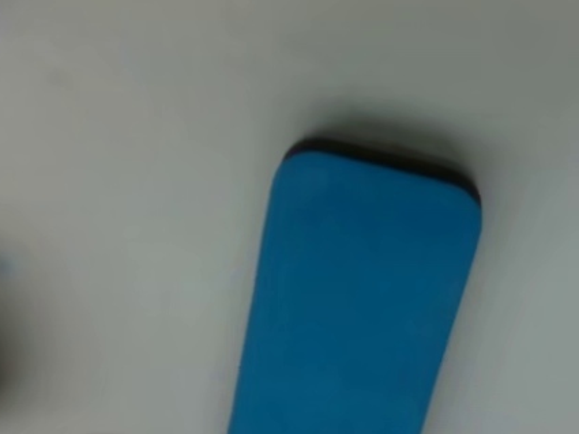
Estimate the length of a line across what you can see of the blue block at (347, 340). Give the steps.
Actual size ~ 5.3 cm
Endpoints: (250, 317), (439, 363)
Size in pixels = sqrt((439 - 250)**2 + (363 - 317)**2) = 195 px
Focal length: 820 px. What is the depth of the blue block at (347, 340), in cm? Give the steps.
Distance = focal length * actual size / size in pixels = 820 * 5.3 / 195 = 22.3 cm
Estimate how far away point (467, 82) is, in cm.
21.2
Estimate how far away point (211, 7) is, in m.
0.204
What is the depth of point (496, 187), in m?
0.222
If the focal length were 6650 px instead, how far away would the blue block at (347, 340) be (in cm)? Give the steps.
Distance = focal length * actual size / size in pixels = 6650 * 5.3 / 195 = 180.7 cm
